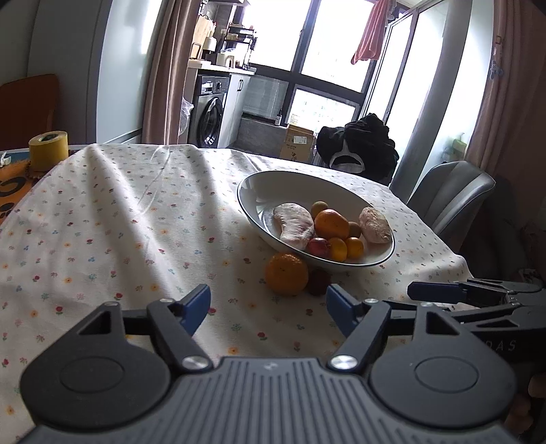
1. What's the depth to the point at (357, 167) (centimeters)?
121.9 centimeters
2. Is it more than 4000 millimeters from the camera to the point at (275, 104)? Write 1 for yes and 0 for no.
0
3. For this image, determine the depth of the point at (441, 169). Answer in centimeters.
107.3 centimeters
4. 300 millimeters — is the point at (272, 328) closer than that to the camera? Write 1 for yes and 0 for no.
1
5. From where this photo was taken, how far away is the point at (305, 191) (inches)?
15.0 inches
